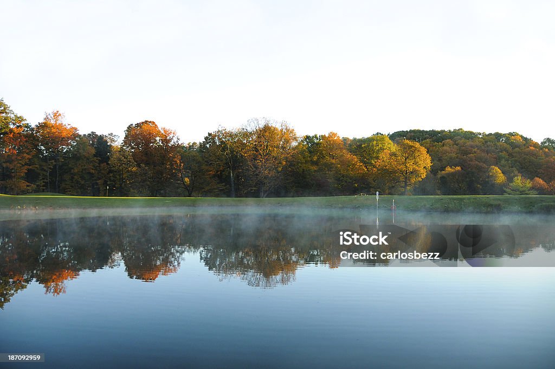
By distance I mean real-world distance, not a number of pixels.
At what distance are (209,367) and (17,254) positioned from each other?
1195 centimetres

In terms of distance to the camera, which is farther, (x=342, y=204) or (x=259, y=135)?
(x=259, y=135)

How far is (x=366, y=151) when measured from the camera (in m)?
70.9

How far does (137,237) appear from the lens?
68.0 ft

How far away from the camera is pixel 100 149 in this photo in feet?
243

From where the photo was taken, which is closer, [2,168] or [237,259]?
[237,259]

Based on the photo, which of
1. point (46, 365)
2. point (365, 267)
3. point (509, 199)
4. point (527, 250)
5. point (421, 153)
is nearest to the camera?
point (46, 365)

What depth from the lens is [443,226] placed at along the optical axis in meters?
26.6

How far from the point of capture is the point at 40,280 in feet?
35.4

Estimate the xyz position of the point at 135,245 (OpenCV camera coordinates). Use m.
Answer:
(-5.53, 2.35, 17.88)

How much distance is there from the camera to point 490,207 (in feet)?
132

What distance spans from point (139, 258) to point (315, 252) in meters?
5.77

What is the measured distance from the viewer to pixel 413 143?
6512cm

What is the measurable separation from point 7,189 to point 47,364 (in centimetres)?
6963

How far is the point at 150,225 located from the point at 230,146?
46.0m

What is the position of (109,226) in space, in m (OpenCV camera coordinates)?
(-9.95, 2.49, 27.30)

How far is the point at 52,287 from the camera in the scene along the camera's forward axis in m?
10.2

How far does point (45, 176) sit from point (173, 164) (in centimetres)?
1964

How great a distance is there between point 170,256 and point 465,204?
33.6m

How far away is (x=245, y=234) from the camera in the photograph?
22.5 metres

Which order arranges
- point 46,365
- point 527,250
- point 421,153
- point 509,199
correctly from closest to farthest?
1. point 46,365
2. point 527,250
3. point 509,199
4. point 421,153

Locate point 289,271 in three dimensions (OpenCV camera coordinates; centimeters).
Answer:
(31, 229, 1220)
